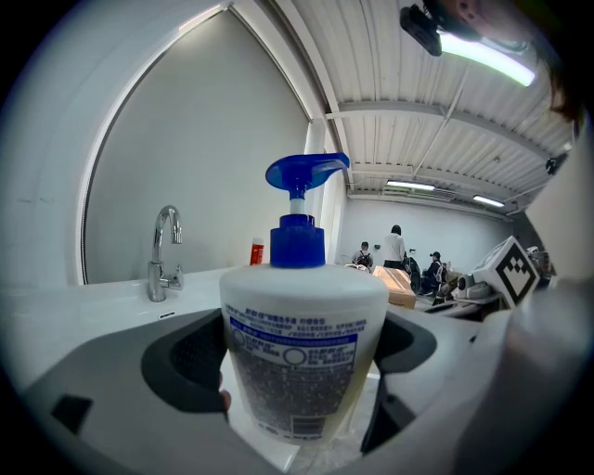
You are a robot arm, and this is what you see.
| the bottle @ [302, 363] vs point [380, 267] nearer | The bottle @ [302, 363]. |
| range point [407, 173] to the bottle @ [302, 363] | 3.80 meters. |
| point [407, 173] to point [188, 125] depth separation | 2.09 meters. |
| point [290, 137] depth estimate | 1.19 meters. |
